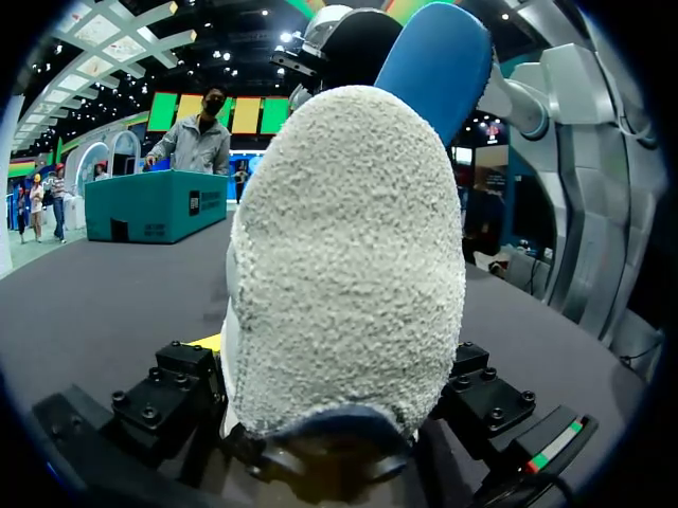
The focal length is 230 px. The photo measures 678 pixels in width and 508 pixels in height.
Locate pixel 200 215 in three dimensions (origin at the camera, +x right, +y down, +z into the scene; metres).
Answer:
(-0.314, -0.091, 0.469)

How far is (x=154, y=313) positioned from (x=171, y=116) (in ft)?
21.33

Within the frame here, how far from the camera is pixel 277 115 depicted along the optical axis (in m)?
4.76

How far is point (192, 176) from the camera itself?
15.43 inches

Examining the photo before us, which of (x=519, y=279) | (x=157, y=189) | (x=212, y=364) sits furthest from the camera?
(x=519, y=279)

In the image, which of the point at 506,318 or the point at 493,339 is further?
the point at 506,318

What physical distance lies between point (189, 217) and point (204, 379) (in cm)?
45.3

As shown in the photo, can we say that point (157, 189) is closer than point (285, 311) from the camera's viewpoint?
No

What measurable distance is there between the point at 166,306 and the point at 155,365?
8.3cm

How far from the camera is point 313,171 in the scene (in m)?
0.05

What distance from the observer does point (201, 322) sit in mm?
156

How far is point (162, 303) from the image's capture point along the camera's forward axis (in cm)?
16.7

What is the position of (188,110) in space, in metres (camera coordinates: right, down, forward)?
(-3.706, -3.692, 4.021)

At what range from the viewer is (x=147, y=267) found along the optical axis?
236 millimetres

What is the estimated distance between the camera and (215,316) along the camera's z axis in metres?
0.17

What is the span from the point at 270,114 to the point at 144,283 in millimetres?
5861

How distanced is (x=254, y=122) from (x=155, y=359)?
5911 mm

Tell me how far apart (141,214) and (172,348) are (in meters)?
0.41

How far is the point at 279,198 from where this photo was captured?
1.97 inches

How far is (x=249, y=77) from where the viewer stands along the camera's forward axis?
4.12 m

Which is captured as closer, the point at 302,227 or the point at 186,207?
the point at 302,227

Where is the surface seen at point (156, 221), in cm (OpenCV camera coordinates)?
(-33.2, -6.0, 32.7)

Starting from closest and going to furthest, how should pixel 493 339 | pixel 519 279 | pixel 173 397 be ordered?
pixel 173 397 < pixel 493 339 < pixel 519 279
